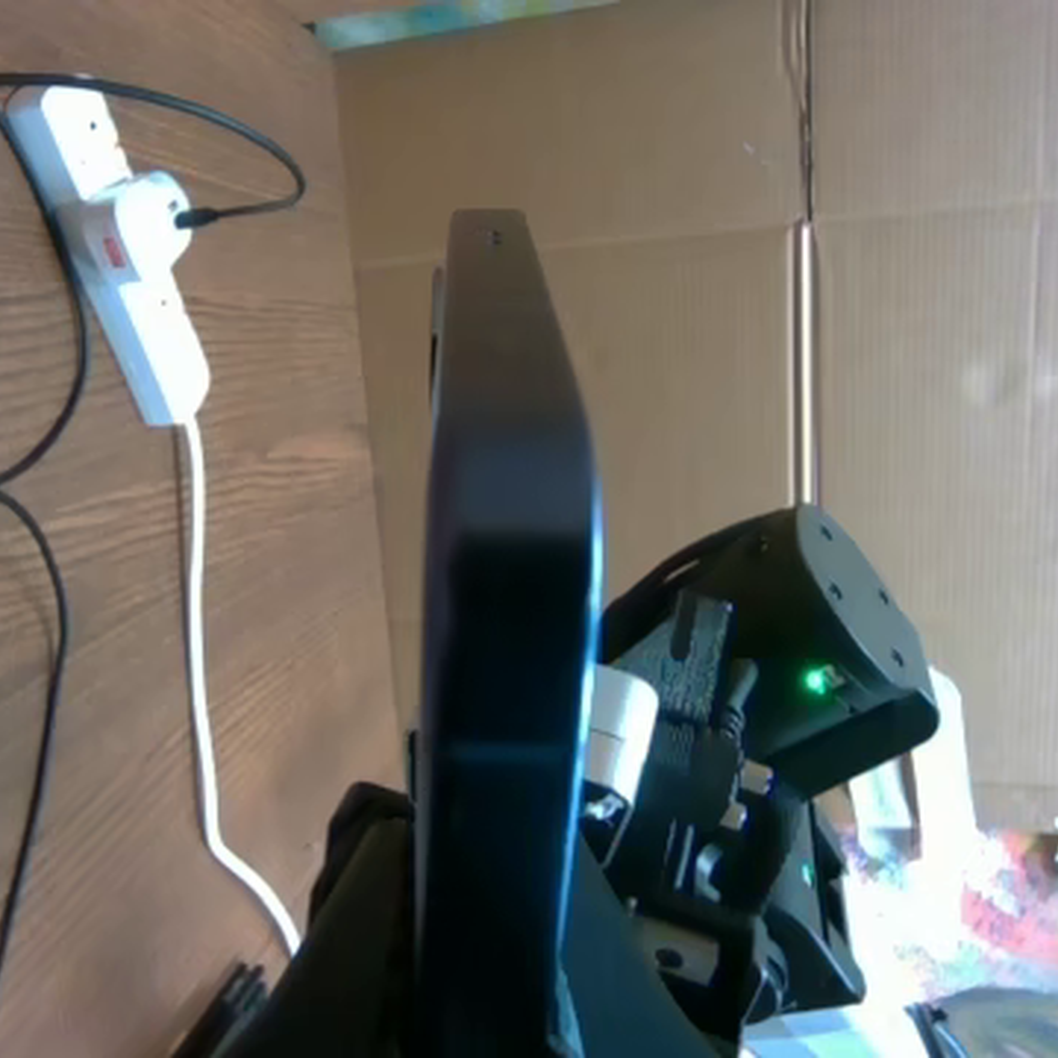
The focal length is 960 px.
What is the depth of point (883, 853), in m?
0.984
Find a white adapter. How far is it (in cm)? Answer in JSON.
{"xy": [116, 207], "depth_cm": 50.6}
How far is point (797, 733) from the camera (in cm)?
25.9
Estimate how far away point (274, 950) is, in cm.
76.2
